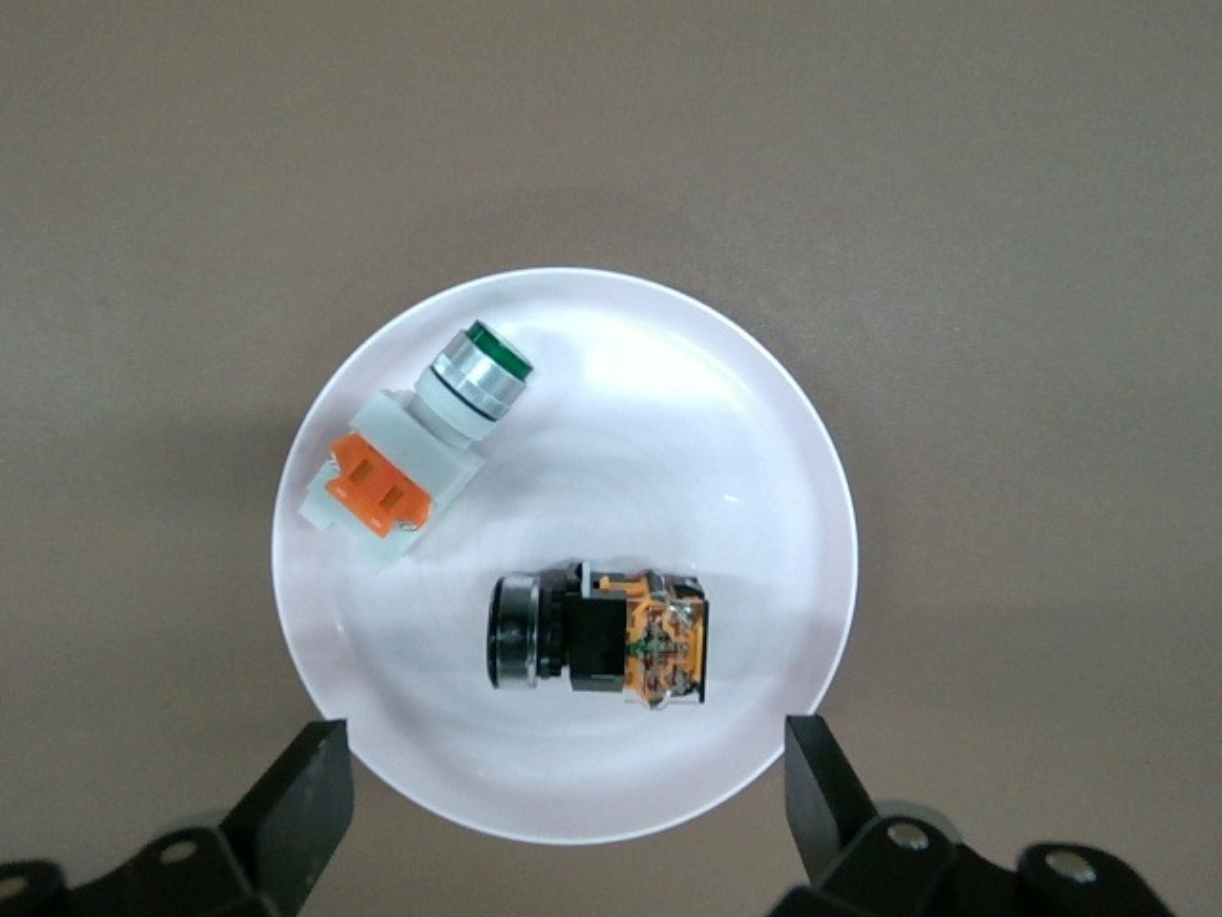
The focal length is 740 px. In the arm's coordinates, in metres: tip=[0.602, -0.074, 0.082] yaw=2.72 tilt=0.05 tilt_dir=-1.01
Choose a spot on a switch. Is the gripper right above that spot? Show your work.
Switch: pixel (596, 637)
Where the gripper would land: (586, 640)
Error right in the image ≈ 0.003 m
Error up in the image ≈ 0.001 m
Image right, in the arm's axes = (cos(yaw), sin(yaw)) = (cos(2.72), sin(2.72)) = (-0.912, 0.409)
Image up, in the arm's axes = (-sin(yaw), cos(yaw)) = (-0.409, -0.912)
Move = error right × image right + error up × image up = 0.003 × (-0.912, 0.409) + 0.001 × (-0.409, -0.912) = (-0.003, 0.000) m
Goal = tip + move = (0.602, -0.074) + (-0.003, 0.000) = (0.599, -0.074) m
Length of the move = √((-0.003)² + 0.000²) = 0.003 m
Lined up (within 0.02 m)? 0.003 < 0.02, so yes
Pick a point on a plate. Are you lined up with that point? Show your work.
Plate: pixel (764, 459)
Where the gripper would land: (586, 640)
Error right in the image ≈ 0.056 m
Error up in the image ≈ 0.053 m
Image right, in the arm's axes = (cos(yaw), sin(yaw)) = (cos(2.72), sin(2.72)) = (-0.912, 0.409)
Image up, in the arm's axes = (-sin(yaw), cos(yaw)) = (-0.409, -0.912)
Move = error right × image right + error up × image up = 0.056 × (-0.912, 0.409) + 0.053 × (-0.409, -0.912) = (-0.073, -0.025) m
Goal = tip + move = (0.602, -0.074) + (-0.073, -0.025) = (0.529, -0.099) m
Length of the move = √((-0.073)² + (-0.025)²) = 0.077 m
Lined up (within 0.02 m)? 0.077 ≥ 0.02, so no
